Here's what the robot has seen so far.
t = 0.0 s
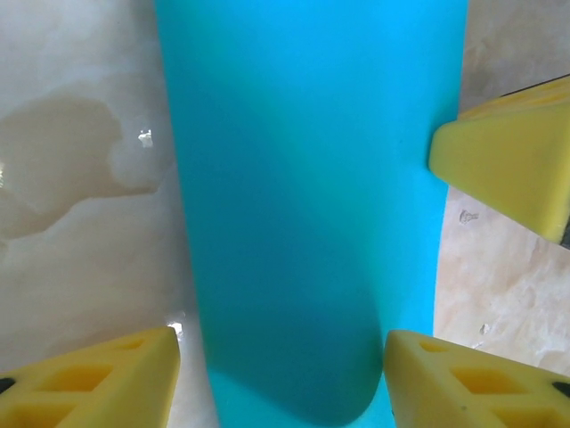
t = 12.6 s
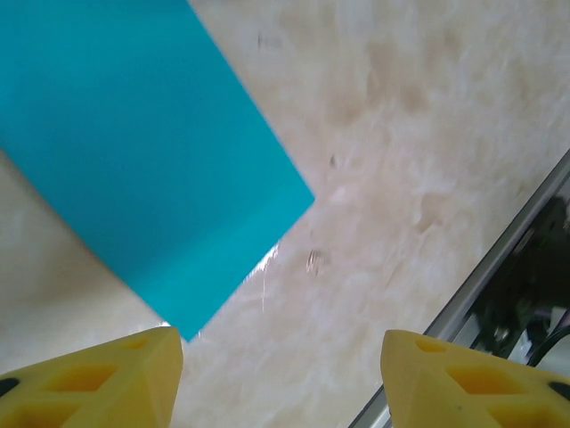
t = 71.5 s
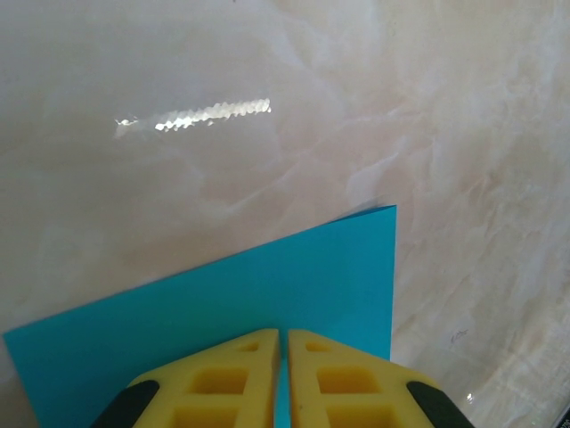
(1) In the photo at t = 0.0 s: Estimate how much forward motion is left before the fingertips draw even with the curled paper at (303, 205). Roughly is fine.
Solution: 2 cm
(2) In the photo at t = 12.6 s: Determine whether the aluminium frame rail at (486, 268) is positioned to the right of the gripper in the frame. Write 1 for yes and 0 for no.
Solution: 1
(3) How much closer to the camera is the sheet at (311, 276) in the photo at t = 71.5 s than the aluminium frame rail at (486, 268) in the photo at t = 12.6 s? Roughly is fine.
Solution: 21 cm
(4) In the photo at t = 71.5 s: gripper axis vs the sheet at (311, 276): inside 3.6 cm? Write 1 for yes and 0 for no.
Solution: 1
